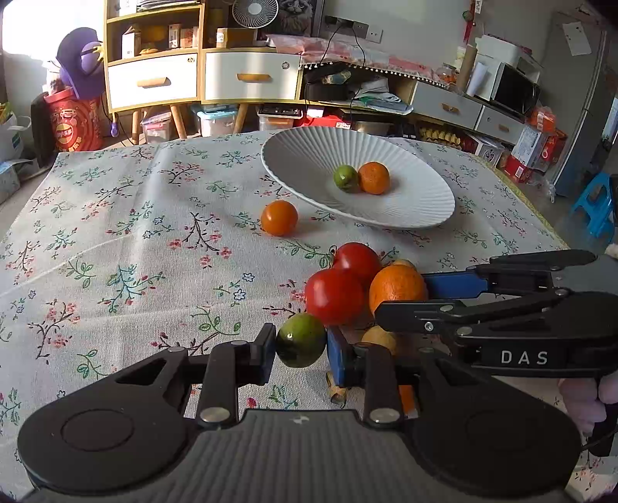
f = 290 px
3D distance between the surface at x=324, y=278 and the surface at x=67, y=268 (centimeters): 21.6
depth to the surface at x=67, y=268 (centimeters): 18.8
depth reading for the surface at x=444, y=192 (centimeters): 28.1
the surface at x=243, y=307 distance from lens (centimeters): 19.4
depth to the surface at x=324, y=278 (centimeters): 18.2
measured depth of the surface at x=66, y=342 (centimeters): 14.8
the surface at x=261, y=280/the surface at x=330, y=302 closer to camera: surface at x=330, y=302
